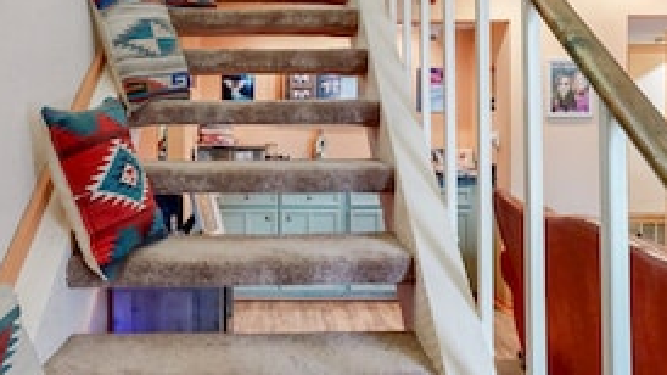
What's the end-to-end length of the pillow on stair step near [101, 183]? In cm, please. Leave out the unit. 44
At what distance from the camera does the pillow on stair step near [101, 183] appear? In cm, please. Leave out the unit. 249
